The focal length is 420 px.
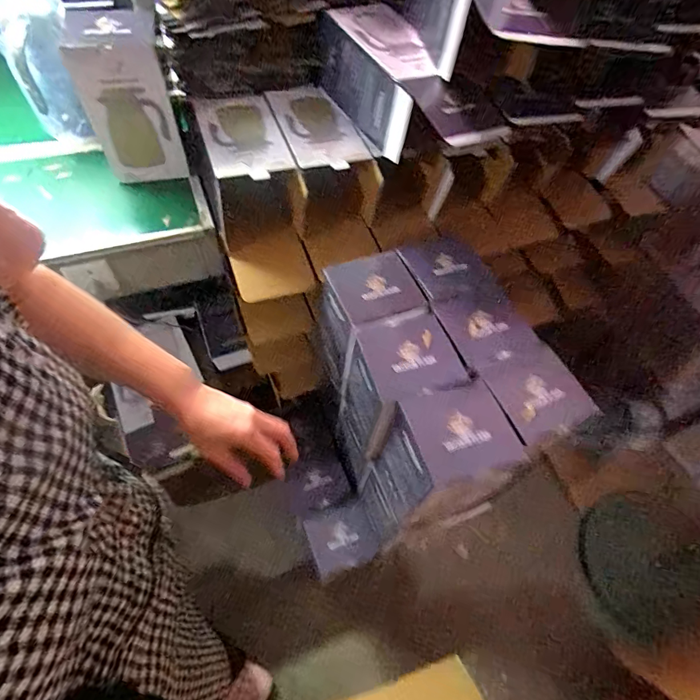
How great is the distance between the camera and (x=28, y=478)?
0.772ft

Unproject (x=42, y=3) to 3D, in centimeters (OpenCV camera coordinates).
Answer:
(-63.3, -71.4, 87.4)

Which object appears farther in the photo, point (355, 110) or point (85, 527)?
point (355, 110)

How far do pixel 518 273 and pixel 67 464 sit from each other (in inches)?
47.35

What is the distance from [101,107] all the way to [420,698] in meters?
1.538

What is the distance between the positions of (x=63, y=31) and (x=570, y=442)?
176.3cm

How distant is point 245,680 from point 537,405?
1044mm

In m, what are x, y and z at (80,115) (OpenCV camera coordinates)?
(-0.615, -0.535, 0.969)

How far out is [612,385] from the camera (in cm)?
133.4

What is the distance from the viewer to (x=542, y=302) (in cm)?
126.2

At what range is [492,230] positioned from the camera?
43.74 inches

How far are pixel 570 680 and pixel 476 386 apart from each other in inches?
39.55

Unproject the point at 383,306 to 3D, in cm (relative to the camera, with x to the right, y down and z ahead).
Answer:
(6.6, -8.4, 82.5)

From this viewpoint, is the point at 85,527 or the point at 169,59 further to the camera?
the point at 169,59

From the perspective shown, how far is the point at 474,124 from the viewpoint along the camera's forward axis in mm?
829

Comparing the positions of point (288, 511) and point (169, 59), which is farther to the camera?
point (288, 511)

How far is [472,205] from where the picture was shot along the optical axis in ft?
3.514

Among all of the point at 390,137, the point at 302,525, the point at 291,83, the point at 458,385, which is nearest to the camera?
the point at 458,385

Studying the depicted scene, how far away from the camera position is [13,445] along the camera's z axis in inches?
9.29

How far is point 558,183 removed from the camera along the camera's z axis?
97.1 centimetres

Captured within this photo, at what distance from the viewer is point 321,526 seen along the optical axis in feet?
3.711

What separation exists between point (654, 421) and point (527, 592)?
0.665 metres

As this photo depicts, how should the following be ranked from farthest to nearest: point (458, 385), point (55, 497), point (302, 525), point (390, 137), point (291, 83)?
point (302, 525) → point (291, 83) → point (390, 137) → point (458, 385) → point (55, 497)
